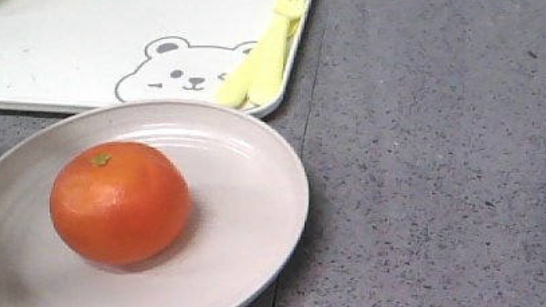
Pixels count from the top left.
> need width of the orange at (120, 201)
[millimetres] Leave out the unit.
72
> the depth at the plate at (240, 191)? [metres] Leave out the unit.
0.42
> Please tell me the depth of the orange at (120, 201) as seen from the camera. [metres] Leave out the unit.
0.35
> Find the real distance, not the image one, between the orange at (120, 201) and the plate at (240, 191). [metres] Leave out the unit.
0.09
